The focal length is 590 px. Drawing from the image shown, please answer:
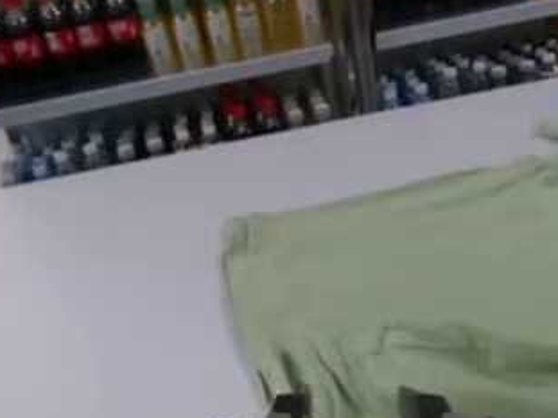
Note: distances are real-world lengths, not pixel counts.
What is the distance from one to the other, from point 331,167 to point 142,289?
0.766ft

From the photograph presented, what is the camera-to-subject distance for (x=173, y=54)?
1.46 meters

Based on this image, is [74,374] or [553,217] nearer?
[74,374]

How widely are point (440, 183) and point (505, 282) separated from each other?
0.14 meters

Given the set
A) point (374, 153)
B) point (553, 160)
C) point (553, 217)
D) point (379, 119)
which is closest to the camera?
point (553, 217)

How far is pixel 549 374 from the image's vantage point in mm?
297

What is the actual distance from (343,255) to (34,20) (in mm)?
1222

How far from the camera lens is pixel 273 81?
5.628ft

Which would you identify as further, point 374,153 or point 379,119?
point 379,119

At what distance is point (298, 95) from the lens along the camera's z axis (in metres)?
1.71

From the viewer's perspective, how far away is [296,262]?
0.44m

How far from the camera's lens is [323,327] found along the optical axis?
1.195 ft

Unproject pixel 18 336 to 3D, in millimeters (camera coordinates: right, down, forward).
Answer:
(-186, 92, 431)

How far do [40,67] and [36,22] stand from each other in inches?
3.87

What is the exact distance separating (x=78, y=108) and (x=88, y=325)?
1.14 m

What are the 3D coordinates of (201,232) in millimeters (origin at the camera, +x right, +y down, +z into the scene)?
(-66, 21, 524)

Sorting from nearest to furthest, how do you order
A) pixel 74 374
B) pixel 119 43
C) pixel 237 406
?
1. pixel 237 406
2. pixel 74 374
3. pixel 119 43

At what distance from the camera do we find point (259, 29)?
146.9 cm

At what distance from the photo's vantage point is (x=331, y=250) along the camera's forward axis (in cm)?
44.9

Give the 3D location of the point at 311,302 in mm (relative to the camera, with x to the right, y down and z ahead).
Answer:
(22, 63, 392)

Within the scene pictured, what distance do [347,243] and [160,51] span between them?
1.12 meters

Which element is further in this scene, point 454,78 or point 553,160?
point 454,78

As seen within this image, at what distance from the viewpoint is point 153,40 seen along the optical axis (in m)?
1.45
